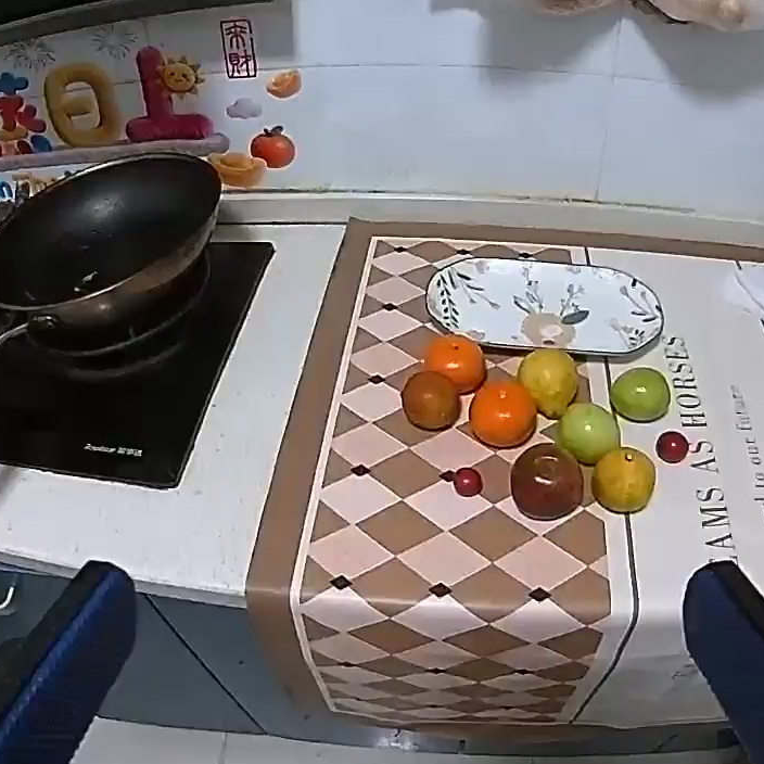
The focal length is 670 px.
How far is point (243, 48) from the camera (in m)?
0.756
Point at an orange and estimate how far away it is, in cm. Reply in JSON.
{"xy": [501, 410], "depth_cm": 61.8}
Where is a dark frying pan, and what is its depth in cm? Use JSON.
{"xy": [86, 249], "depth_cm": 77.8}
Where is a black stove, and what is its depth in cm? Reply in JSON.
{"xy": [116, 410], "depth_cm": 67.3}
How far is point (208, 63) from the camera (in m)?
0.771
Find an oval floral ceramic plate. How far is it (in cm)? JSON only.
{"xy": [496, 303], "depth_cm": 77.8}
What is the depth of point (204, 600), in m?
0.548
